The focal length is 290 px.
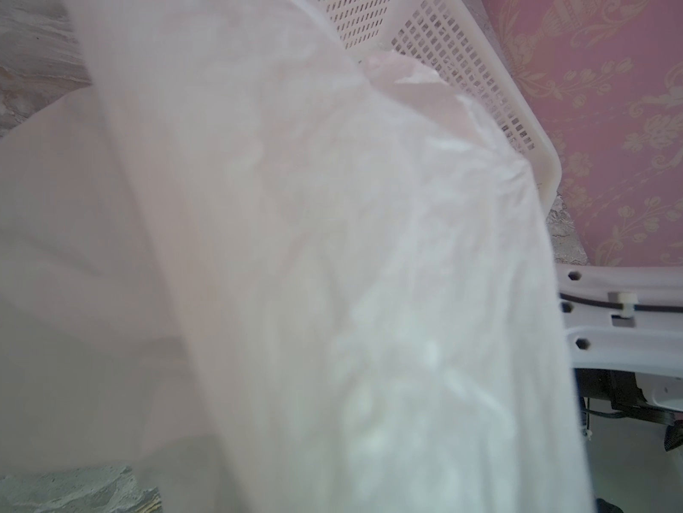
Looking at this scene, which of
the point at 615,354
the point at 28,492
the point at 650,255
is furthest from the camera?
the point at 650,255

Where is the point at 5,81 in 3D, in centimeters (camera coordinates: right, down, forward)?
(-27.8, -13.5, 22.0)

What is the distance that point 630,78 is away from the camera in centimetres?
56.3

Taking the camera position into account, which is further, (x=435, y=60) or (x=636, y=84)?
(x=636, y=84)

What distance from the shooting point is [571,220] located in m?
0.636

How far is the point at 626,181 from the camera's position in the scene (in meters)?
0.605

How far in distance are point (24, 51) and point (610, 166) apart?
912mm

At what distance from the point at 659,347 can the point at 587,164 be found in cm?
67.2

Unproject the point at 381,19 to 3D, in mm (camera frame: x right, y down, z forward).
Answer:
(57, -317, 409)

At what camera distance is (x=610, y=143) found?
1.996ft

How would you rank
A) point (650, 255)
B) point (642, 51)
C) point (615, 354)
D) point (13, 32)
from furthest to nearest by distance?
1. point (650, 255)
2. point (642, 51)
3. point (13, 32)
4. point (615, 354)

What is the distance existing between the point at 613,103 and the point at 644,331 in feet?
2.209

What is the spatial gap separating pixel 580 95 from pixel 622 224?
0.266 metres

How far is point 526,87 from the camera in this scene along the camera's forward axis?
2.278ft

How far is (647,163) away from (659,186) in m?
0.046

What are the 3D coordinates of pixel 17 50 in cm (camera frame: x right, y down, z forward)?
(-27.7, -16.5, 22.8)

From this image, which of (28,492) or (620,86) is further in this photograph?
(620,86)

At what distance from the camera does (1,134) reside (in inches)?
8.32

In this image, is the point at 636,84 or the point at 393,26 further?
the point at 636,84

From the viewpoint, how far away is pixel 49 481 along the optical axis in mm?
190

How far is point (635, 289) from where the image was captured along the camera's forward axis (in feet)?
0.486

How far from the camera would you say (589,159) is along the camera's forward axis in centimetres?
64.0

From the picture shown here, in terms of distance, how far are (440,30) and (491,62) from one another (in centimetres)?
8.4
